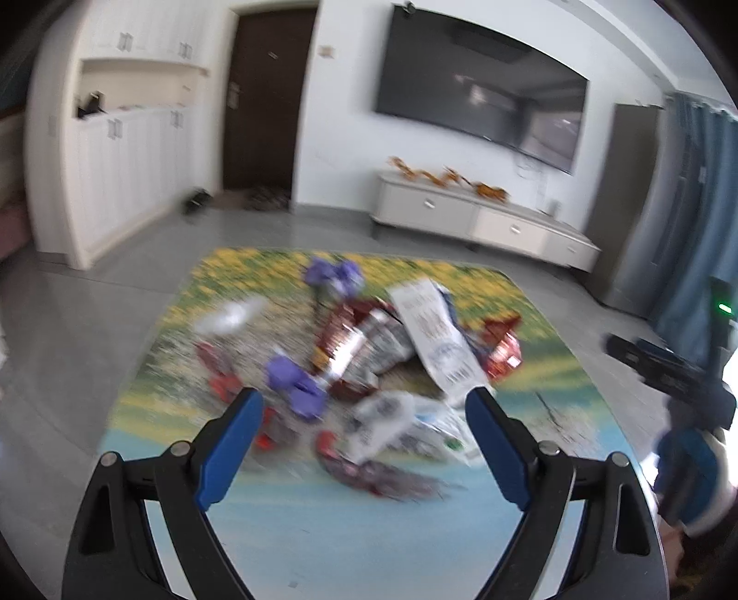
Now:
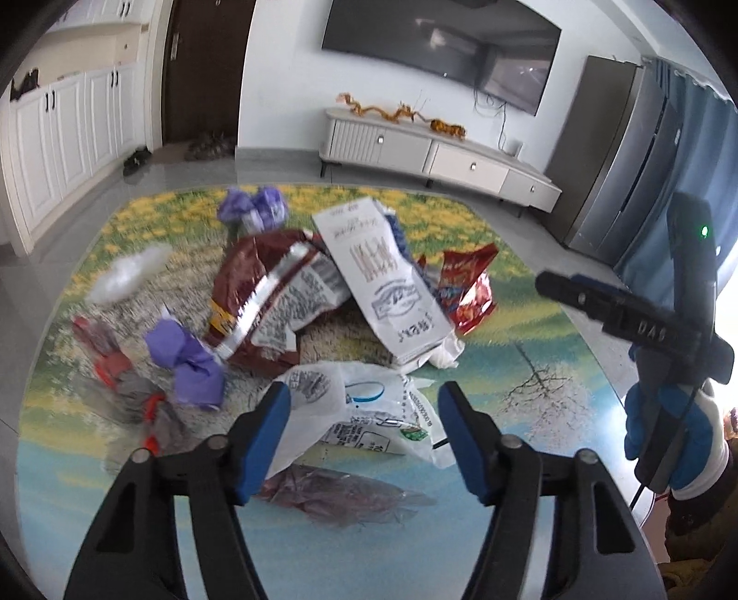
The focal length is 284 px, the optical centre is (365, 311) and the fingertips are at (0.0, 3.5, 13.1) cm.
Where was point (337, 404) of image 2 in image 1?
[406, 420]
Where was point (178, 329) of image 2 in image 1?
[292, 364]
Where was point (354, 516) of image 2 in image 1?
[412, 494]
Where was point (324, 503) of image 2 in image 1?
[392, 484]
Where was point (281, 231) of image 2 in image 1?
[361, 298]
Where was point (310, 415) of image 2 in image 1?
[386, 427]
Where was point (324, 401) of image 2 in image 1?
[398, 418]
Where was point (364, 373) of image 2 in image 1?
[422, 402]
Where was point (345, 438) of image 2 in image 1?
[407, 445]
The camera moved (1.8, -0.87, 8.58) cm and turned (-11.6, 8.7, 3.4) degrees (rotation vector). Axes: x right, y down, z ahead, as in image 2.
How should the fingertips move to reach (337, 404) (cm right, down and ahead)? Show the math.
Same point in image 1: (406, 420)
Lens distortion: too large to triangulate
Depth by eye: about 12.5 cm
Right of the camera: about -1.3 cm
Down from the camera: about 4.3 cm
Offset = (right, down, depth) - fingertips = (-1.3, 4.3, 12.5) - (0.0, 3.5, 13.1) = (-1.3, 0.8, -0.6) cm
Would the fingertips close on that exact spot? yes
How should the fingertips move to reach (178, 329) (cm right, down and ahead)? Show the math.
Same point in image 1: (292, 364)
Lens distortion: too large to triangulate
Depth by eye: about 15.2 cm
Right of the camera: about -11.9 cm
Down from the camera: about 1.2 cm
Offset = (right, down, depth) - fingertips = (-11.9, 1.2, 15.2) - (0.0, 3.5, 13.1) = (-11.9, -2.3, 2.1) cm
Would the fingertips close on that exact spot? no
